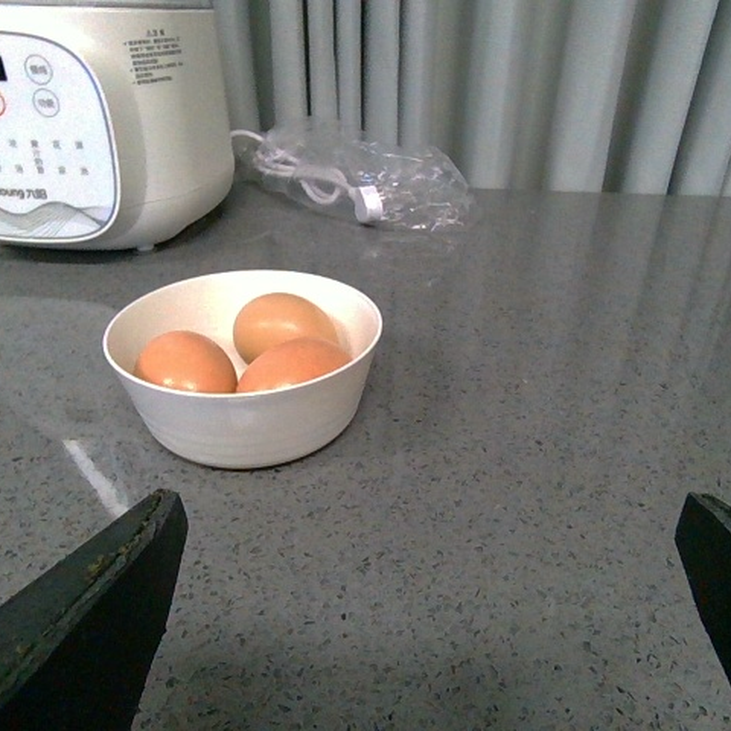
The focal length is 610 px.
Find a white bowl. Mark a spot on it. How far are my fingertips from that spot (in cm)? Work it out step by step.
Where the fingertips would meet: pixel (418, 508), depth ≈ 10.0 cm
White bowl: pixel (267, 427), depth ≈ 23.0 cm
Ahead = object depth − fingertip depth = 23.0 − 10.0 = 13.0 cm
Right of the fingertips ≈ -4.7 cm
Down from the fingertips ≈ -0.2 cm
Total distance = √(ahead² + right² + down²) = √(13.0² + (-4.7)² + (-0.2)²) = 13.8 cm
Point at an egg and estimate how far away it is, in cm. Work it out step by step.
Position in the image: (181, 358)
Edge pixels: (138, 356), (232, 365)
Size in pixels = √((232 − 138)² + (365 − 356)²) = 94 px
Actual size ≈ 3.9 cm
Depth = focal length × actual size / size in pixels = 610 × 3.9 / 94 = 25.3 cm
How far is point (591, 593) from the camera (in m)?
0.203
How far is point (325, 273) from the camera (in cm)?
43.9
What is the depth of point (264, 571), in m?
0.208
